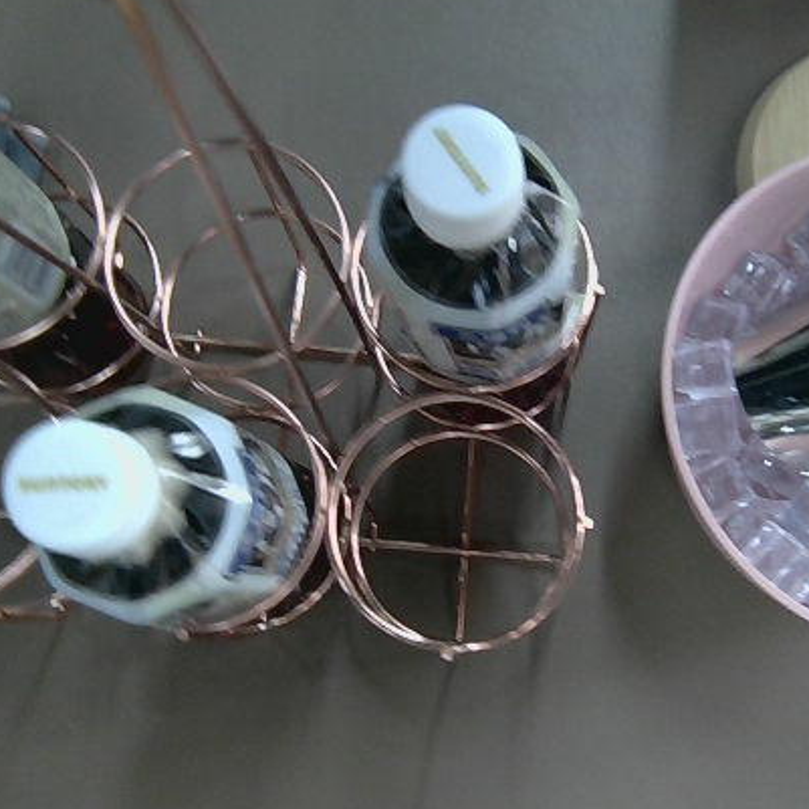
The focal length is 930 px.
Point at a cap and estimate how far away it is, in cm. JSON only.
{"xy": [460, 168], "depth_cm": 22.9}
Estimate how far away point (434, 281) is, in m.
0.262
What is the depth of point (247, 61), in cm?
46.7
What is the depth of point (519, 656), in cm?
42.2
